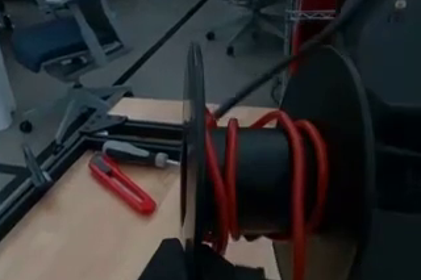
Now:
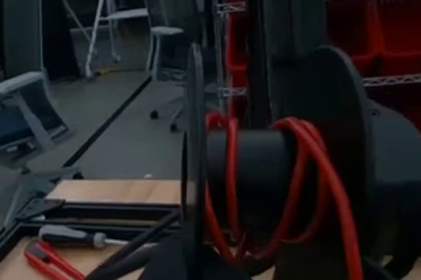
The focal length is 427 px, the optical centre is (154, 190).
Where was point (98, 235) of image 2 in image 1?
[160, 155]
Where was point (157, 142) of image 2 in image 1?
[211, 65]
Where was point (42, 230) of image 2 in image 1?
[106, 145]
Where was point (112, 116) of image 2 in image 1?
[166, 34]
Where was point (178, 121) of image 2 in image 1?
[235, 45]
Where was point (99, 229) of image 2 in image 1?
[160, 149]
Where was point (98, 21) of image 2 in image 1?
out of view
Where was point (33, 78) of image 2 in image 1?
out of view
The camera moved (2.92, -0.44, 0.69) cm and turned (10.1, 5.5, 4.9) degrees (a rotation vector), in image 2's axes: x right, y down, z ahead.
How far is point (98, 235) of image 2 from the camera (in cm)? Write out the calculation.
Same point in image 1: (160, 155)
Lens distortion: small
Without the rotation = (160, 155) rotated by (-10.1, -5.5, -4.9) degrees = (119, 232)
Parallax in x = 119 - 98 = 21 px
Pixels from centre = 119 - 154 = -35 px
Depth = (focal length · move right - pixels from centre · move ahead) / parallax = (427 · 2.92 - (-35) · 0.69) / 21 = (1246.84 - (-24.15)) / 21 = 1270.99 / 21 = 60.5 cm
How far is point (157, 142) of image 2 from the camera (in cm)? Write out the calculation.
Same point in image 1: (211, 65)
Lens distortion: small
Without the rotation = (211, 65) rotated by (-10.1, -5.5, -4.9) degrees = (161, 142)
Parallax in x = 161 - 157 = 4 px, too small to triangulate
Depth by eye ≈ 298.4 cm
